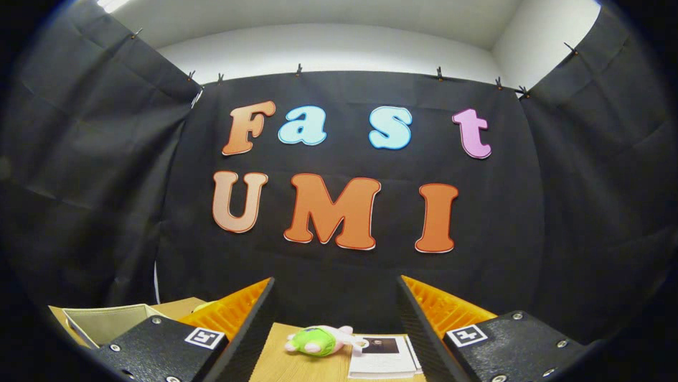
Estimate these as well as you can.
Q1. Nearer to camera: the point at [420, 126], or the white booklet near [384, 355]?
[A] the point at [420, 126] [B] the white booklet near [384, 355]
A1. [B]

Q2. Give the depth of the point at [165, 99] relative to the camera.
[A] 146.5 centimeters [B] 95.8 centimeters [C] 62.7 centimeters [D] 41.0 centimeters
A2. [B]

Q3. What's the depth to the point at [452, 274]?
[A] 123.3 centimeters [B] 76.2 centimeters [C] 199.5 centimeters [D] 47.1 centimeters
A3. [B]

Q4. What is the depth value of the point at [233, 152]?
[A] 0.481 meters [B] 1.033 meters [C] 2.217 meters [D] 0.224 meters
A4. [B]

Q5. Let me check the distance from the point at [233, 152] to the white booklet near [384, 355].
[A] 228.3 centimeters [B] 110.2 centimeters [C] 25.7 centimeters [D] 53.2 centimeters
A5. [B]

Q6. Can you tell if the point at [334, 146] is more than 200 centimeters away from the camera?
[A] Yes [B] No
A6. [B]

